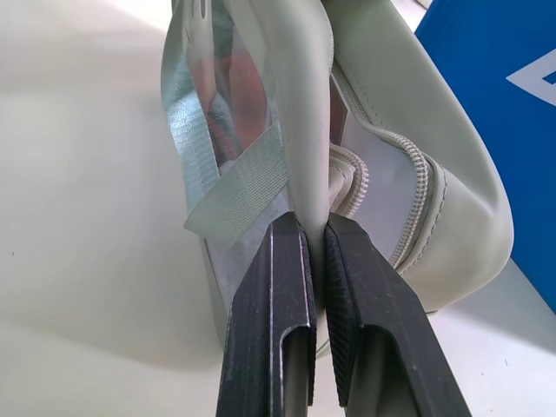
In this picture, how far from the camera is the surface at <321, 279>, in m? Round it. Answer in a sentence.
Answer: As far as I can tell, the surface at <321, 279> is 0.08 m from the camera.
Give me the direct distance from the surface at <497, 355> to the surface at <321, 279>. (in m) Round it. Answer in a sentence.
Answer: A string stretched from the surface at <497, 355> to the surface at <321, 279> would measure 0.23 m.
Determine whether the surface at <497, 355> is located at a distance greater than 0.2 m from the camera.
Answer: Yes
